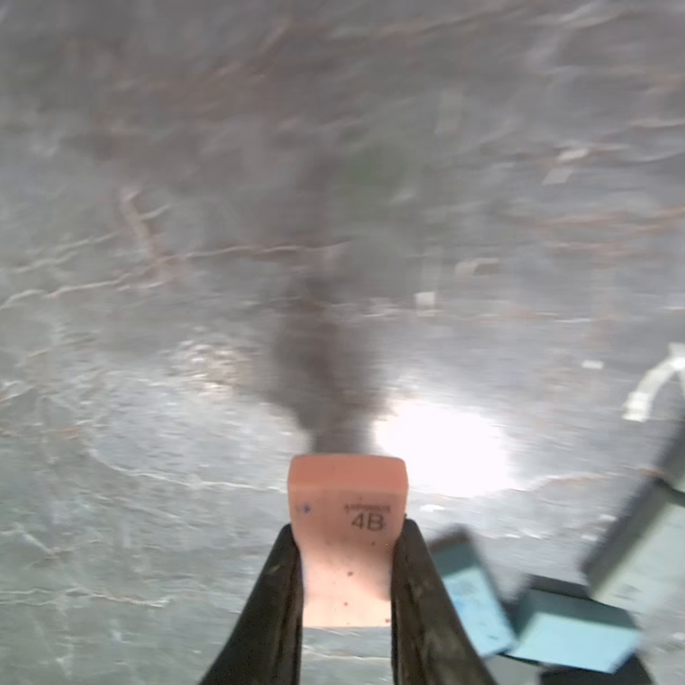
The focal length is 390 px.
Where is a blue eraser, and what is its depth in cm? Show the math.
Position in the image: (575, 632)
Edge pixels: (516, 623), (637, 643)
Span in pixels = sqrt((637 - 516)^2 + (643 - 623)^2) = 123 px
True span ≈ 4.7 cm
Depth = focal length * true span / span in pixels = 390 * 4.7 / 123 = 14.9 cm
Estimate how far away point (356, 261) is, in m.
0.096
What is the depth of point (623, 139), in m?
0.088
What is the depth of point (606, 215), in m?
0.094
